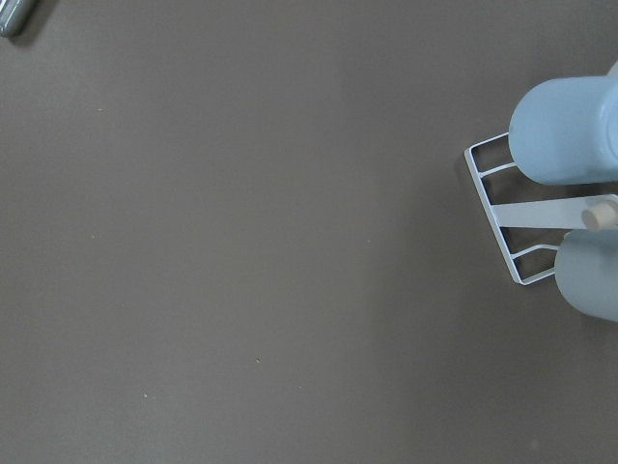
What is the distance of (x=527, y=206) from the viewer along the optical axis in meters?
0.329

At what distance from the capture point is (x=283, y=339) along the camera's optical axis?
1.357ft

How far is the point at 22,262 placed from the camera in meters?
0.415

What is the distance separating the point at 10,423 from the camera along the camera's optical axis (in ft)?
1.378

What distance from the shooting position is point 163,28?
16.07 inches

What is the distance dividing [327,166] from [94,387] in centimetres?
29.8

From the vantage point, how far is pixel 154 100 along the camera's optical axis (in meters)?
0.410

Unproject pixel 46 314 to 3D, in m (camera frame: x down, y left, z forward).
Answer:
(0.074, 0.244, 0.416)

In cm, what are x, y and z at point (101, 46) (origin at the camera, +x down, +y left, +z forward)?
(-17.2, 19.0, 40.9)

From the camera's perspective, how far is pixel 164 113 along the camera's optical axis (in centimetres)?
41.0

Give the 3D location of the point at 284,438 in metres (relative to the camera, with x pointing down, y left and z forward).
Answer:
(0.188, 0.023, 0.416)

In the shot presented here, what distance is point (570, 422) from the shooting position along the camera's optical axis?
1.347ft

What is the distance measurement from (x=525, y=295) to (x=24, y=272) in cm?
46.1

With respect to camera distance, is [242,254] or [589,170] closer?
[589,170]

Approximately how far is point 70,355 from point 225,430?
160mm

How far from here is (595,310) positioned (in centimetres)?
30.2

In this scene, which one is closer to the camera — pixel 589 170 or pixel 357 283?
pixel 589 170

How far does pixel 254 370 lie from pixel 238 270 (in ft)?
0.309

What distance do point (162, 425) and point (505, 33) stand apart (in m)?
0.477

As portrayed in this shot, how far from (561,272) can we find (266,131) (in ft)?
0.873
